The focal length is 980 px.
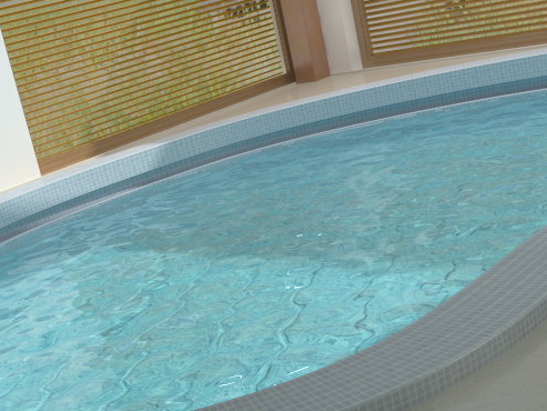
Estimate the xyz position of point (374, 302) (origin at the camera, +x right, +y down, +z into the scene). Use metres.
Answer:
(0.50, 0.48, 4.92)

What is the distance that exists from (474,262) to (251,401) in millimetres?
2284

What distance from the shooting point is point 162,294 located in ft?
19.0

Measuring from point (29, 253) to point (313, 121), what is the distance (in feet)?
11.6

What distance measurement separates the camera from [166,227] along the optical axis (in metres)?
7.47

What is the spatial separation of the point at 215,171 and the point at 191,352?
15.2 feet

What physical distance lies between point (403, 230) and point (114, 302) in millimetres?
1791

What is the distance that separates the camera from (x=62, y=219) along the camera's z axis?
8.64m

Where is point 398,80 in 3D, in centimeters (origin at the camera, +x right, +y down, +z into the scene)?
(122, -122, 996)

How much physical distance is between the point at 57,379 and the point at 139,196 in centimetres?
427

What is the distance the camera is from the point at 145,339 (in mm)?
5073

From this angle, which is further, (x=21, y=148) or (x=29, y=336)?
(x=21, y=148)

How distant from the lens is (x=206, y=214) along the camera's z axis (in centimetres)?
758

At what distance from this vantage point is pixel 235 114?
10823 mm

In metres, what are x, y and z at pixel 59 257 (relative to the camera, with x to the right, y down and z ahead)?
(-1.61, 0.38, 7.27)

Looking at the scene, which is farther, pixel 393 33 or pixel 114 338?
pixel 393 33

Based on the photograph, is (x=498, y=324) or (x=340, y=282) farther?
(x=340, y=282)

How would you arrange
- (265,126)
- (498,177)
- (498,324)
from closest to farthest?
1. (498,324)
2. (498,177)
3. (265,126)

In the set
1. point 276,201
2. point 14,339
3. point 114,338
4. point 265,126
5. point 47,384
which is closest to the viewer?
point 47,384

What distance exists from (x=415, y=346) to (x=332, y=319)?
1406mm

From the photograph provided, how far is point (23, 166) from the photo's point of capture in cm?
931

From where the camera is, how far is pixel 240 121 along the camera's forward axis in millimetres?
9796

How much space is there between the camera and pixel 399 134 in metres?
9.03
